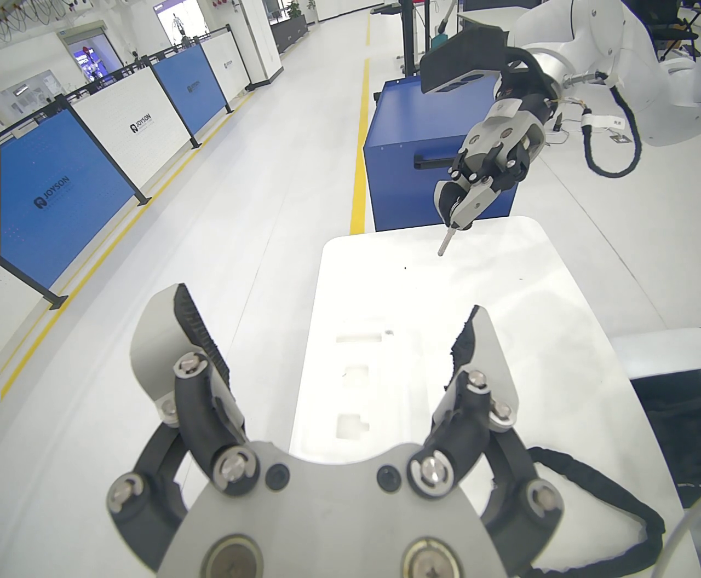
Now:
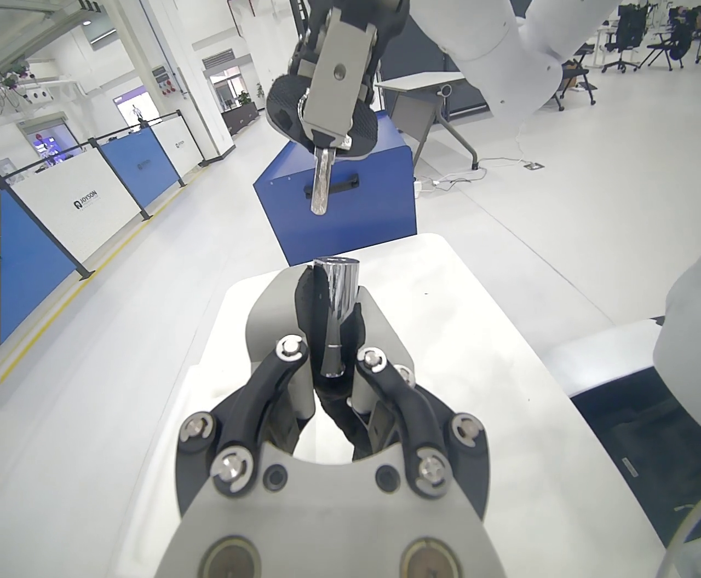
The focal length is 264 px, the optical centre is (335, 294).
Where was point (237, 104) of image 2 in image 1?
[285, 16]
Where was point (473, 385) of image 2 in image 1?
[557, 363]
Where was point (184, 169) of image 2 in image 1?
[231, 93]
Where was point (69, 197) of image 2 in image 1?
[126, 119]
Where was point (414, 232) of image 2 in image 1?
[507, 213]
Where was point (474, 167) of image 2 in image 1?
[556, 129]
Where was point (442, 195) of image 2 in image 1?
hidden
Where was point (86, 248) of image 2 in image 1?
[143, 174]
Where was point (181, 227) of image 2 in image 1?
[233, 160]
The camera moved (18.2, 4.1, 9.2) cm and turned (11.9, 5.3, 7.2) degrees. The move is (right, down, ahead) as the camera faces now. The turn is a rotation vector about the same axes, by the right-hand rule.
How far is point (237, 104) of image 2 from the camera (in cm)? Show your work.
Match in image 1: (285, 16)
Lens distortion: too large to triangulate
Depth ≈ 638.3 cm
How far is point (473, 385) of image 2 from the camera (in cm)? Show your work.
Match in image 1: (557, 363)
Lens distortion: too large to triangulate
Depth ≈ 37.2 cm
